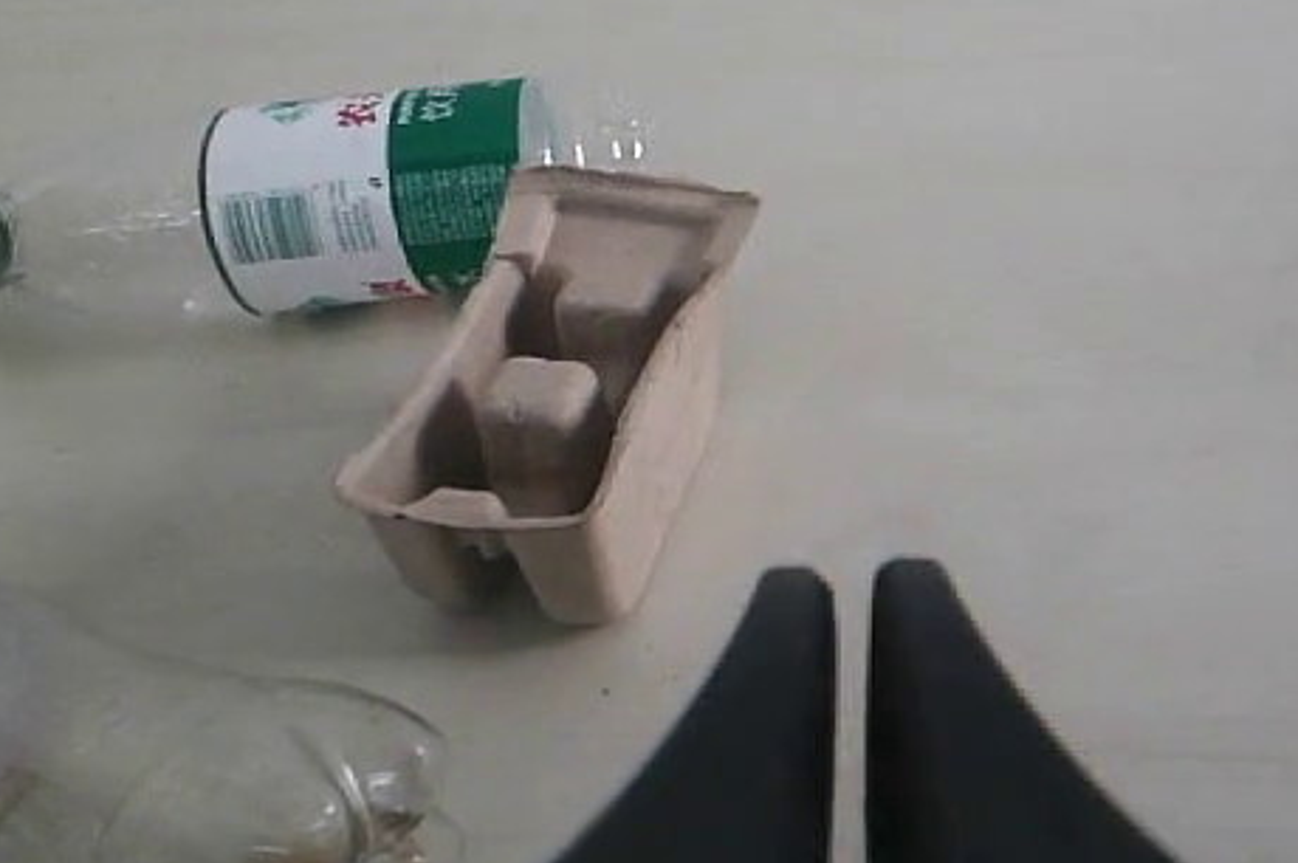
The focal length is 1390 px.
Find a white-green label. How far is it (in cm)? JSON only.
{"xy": [351, 196], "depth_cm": 40.1}
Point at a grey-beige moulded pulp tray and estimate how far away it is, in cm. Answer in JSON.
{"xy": [565, 396], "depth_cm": 32.6}
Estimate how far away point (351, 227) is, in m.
0.40
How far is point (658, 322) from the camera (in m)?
0.36
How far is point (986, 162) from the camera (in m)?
0.47
